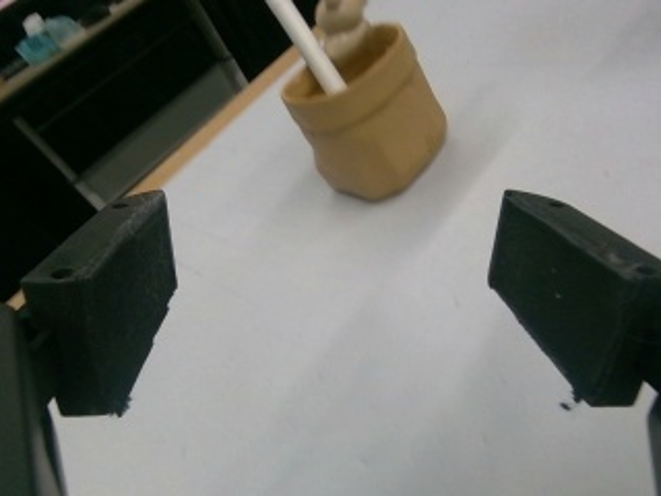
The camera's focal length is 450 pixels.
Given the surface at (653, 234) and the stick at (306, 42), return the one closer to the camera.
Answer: The surface at (653, 234)
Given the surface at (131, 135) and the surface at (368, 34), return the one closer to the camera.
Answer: The surface at (368, 34)
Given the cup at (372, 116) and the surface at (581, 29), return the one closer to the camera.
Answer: The cup at (372, 116)
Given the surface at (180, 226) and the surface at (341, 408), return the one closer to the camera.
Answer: The surface at (341, 408)
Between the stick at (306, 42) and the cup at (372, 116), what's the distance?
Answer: Around 6.2 cm
